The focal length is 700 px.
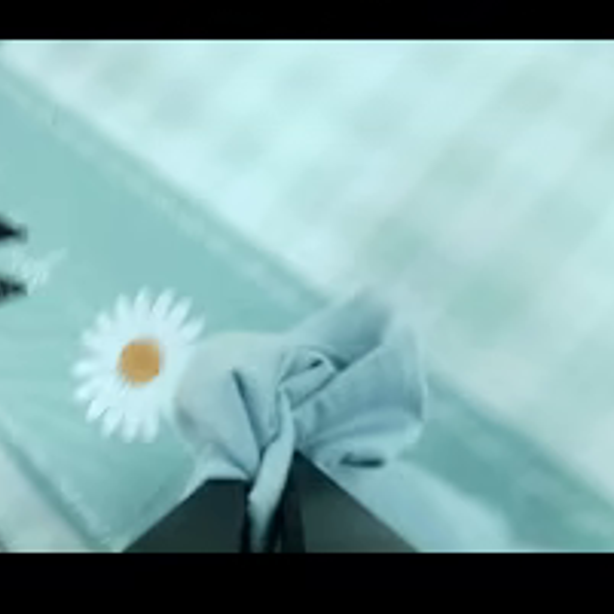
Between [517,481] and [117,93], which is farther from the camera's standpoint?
[117,93]

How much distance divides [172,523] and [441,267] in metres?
0.38

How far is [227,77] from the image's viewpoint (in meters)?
0.61

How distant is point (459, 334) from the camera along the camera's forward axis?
0.48 m

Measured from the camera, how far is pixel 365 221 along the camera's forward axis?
1.734 feet

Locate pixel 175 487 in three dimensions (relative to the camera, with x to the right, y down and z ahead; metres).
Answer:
(-0.096, 0.132, 0.502)

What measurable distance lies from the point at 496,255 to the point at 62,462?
14.20 inches

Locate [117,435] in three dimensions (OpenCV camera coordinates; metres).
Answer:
(-0.146, 0.099, 0.528)

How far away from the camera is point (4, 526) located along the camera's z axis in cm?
53.6

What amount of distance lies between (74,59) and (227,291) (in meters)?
0.31

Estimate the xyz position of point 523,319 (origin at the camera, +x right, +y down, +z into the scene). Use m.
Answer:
(0.141, 0.008, 0.467)

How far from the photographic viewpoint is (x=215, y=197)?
57.8 centimetres

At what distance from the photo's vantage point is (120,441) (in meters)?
0.53

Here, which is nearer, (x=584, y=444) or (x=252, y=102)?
(x=584, y=444)

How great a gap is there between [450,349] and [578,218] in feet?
0.40

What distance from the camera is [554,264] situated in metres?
0.47

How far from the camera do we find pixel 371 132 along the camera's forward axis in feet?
1.80

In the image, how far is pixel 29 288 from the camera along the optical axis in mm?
600

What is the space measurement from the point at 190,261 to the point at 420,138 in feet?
0.66

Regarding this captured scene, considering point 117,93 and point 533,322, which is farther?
point 117,93

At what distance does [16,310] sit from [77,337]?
0.07m
